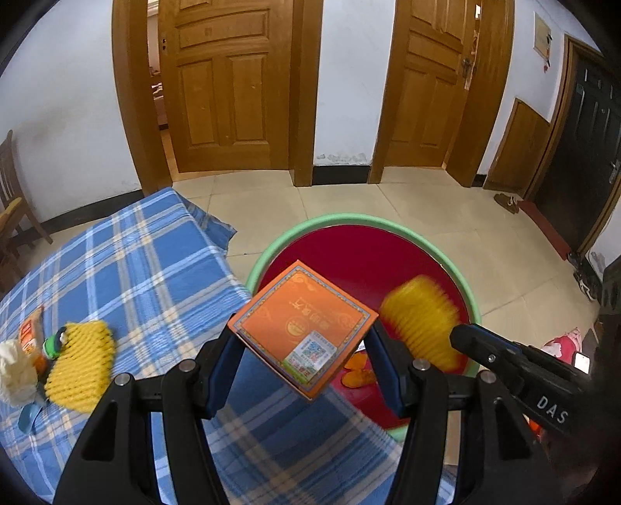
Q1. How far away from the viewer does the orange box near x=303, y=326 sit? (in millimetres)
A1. Roughly 86 millimetres.

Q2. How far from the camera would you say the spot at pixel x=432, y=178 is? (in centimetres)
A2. I'd estimate 156.7 centimetres.

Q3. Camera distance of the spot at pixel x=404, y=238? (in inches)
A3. Somewhere near 10.8 inches.

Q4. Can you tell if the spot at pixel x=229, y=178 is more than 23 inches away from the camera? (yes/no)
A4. yes

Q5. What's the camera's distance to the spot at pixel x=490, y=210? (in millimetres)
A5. 1364 millimetres from the camera.

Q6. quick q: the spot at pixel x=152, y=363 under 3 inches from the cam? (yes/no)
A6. no

